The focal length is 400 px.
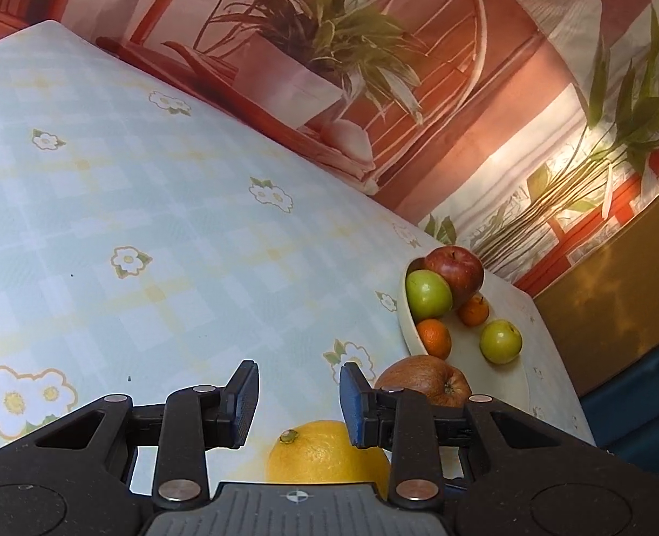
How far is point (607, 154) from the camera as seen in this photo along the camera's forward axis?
0.583m

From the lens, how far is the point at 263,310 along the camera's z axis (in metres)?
0.255

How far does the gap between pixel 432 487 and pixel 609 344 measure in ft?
3.291

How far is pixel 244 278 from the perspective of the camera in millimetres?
261

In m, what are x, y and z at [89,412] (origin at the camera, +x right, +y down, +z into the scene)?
(-0.056, 0.034, 0.079)

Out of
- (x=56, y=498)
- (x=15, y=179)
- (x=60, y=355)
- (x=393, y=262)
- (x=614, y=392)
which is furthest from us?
(x=614, y=392)

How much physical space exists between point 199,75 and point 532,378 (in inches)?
23.48

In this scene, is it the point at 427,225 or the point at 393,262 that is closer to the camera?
the point at 393,262

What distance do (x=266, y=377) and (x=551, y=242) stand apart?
2.334 feet

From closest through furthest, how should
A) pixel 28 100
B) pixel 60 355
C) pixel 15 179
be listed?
pixel 60 355 → pixel 15 179 → pixel 28 100

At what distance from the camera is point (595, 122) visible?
1.779ft

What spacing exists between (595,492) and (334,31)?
20.05 inches

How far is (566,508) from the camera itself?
0.163ft

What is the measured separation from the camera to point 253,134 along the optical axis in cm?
40.7

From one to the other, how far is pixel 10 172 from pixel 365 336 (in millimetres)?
276

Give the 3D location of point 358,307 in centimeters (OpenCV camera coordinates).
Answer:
(2.4, 3.1, 32.5)

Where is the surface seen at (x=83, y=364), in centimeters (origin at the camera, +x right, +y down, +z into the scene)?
(-11.2, 4.4, 15.6)

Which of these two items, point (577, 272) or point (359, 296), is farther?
point (577, 272)

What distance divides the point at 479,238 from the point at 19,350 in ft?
2.376

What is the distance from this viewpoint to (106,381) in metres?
0.159

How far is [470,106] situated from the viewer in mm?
524

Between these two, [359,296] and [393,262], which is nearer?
[359,296]

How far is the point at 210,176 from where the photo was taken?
30.7 centimetres
